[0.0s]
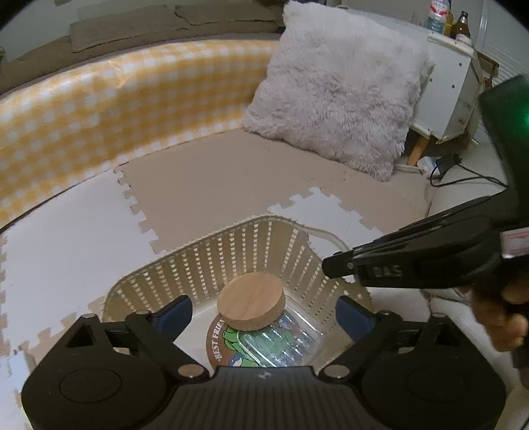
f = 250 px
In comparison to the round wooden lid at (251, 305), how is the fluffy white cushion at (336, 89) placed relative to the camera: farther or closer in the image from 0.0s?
farther
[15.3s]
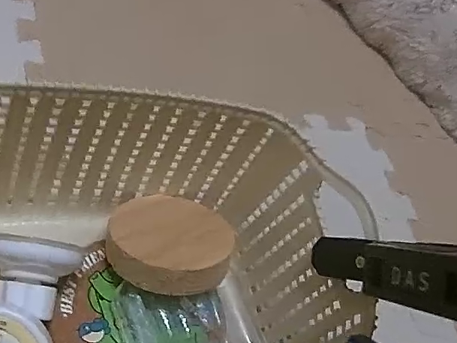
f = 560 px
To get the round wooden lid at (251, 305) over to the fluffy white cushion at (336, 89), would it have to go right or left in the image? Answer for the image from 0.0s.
right
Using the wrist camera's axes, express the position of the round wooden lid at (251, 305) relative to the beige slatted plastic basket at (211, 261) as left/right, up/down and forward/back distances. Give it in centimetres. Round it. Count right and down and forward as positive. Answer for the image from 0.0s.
(4, 4, 0)
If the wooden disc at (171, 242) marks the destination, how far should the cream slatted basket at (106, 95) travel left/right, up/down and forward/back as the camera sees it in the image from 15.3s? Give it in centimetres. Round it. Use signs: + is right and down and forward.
(3, 7, 4)
